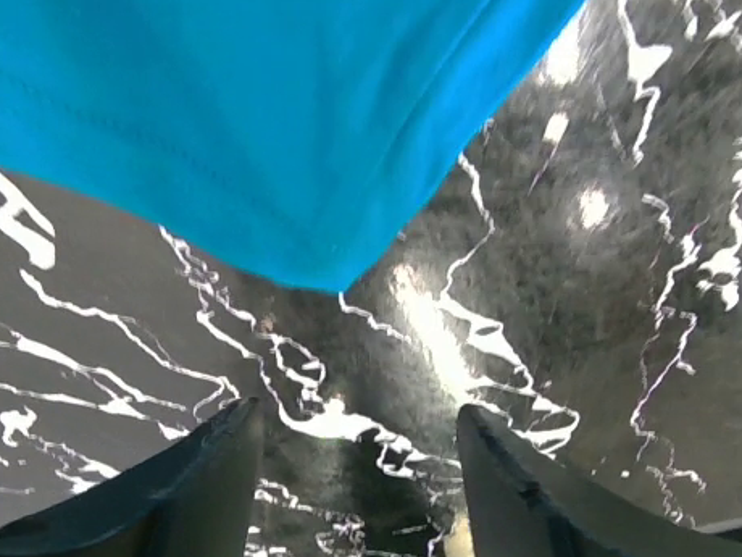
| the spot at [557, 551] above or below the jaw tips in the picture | Below |
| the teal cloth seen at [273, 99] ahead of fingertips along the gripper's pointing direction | 2.6 centimeters |
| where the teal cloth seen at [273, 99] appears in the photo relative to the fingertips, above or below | Above |
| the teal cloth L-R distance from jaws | Left 1.6 centimeters |
